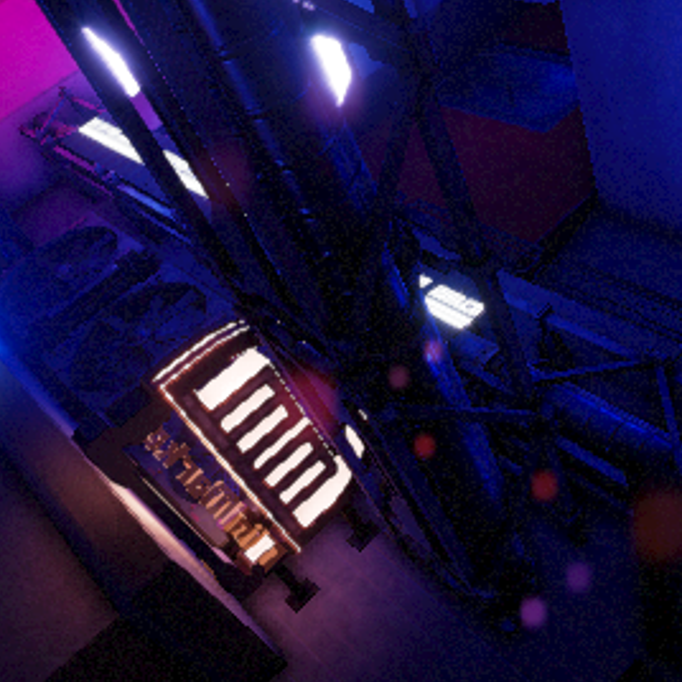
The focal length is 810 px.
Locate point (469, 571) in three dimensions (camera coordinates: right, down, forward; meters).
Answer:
(1.81, 3.25, 10.96)

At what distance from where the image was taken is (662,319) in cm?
2527

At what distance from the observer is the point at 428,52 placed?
7.36m

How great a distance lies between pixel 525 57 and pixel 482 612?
3317cm

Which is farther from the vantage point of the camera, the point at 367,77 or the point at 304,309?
the point at 367,77

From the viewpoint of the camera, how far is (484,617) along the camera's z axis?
11.5 metres

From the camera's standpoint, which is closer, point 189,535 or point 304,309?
point 304,309

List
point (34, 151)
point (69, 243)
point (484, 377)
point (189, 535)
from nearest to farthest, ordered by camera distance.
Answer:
point (484, 377) → point (189, 535) → point (69, 243) → point (34, 151)

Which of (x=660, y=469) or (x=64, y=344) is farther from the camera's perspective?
(x=64, y=344)

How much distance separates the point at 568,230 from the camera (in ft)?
96.3

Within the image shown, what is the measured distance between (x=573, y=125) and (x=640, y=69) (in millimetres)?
9116

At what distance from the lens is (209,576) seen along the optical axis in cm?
1369

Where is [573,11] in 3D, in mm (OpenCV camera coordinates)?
(6986, -9492, 24774)

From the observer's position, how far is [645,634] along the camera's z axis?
11.0 metres

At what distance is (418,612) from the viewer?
12.9m

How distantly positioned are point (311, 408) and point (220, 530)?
4.69m

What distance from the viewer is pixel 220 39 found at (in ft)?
22.4

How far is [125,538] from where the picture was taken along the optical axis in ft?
39.3

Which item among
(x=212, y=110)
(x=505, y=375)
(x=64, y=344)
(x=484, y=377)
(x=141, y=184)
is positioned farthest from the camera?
(x=141, y=184)

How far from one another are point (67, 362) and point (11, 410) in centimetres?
559

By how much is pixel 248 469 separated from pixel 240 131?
554 centimetres

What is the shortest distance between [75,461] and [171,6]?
325 inches

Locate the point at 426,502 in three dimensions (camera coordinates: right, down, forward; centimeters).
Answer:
(108, 204, 992)
